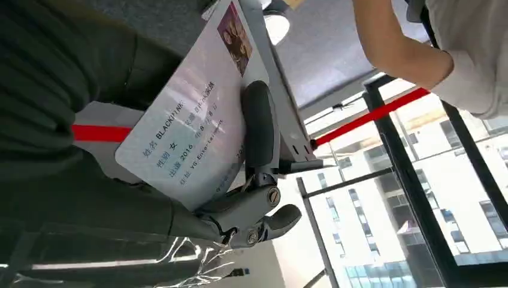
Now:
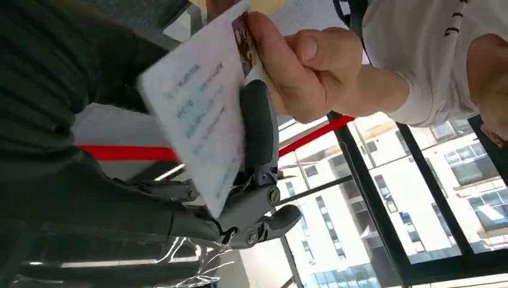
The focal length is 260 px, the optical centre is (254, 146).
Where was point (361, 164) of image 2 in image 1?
[403, 156]
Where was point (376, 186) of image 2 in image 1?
[419, 180]
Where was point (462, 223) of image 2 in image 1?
out of view
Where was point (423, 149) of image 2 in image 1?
[476, 141]
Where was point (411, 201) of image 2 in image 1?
[457, 198]
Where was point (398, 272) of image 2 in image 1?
[441, 273]
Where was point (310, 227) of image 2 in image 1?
[341, 220]
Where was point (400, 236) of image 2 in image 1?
[444, 234]
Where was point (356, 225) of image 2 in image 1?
[392, 221]
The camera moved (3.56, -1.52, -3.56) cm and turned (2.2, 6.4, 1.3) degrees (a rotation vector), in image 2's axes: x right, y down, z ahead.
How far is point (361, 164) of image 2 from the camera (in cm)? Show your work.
In image 1: (403, 156)
Lens distortion: small
Without the rotation = (403, 156) rotated by (-2.2, -6.4, -1.3) degrees = (367, 162)
Parallax in x = 367 - 361 = 6 px, too small to triangulate
Depth by eye ~ 308.1 cm
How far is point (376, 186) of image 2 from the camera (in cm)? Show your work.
In image 1: (419, 180)
Lens distortion: small
Without the rotation = (419, 180) rotated by (-2.2, -6.4, -1.3) degrees = (382, 185)
Parallax in x = 382 - 376 = 6 px, too small to triangulate
Depth by eye ~ 299.5 cm
